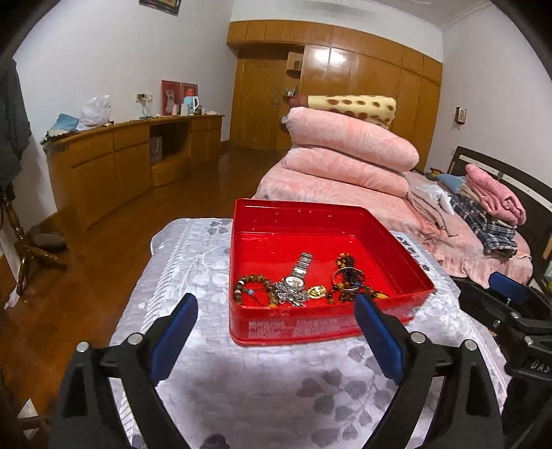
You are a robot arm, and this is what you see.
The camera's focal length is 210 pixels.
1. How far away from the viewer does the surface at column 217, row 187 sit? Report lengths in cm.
186.3 centimeters
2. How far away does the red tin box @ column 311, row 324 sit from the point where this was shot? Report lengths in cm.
18.6 centimeters
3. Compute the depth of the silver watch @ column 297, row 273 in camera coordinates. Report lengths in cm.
30.1 centimeters
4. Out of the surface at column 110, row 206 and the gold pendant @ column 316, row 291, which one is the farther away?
the surface at column 110, row 206
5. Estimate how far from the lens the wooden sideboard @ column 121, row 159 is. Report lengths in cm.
114.5 centimeters
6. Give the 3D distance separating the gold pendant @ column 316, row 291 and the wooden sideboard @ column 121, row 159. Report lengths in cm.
157.3 centimeters
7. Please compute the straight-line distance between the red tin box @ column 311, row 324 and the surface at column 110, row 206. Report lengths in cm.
159.2 centimeters
